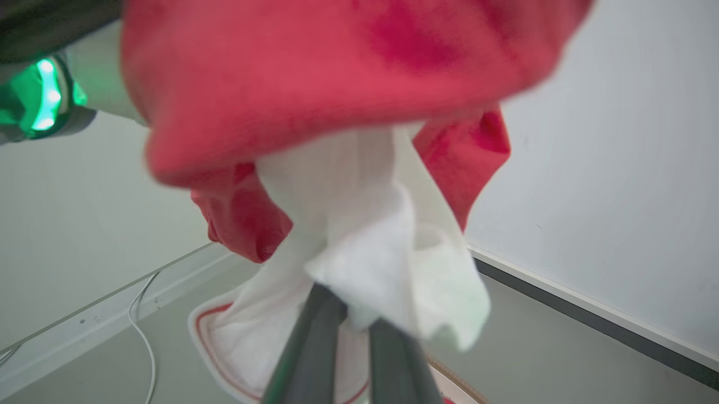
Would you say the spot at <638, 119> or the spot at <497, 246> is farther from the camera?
The spot at <497, 246> is deeper.
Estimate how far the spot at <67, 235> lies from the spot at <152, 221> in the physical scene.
Just about 14.7 centimeters.
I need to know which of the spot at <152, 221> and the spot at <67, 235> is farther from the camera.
The farther one is the spot at <152, 221>.
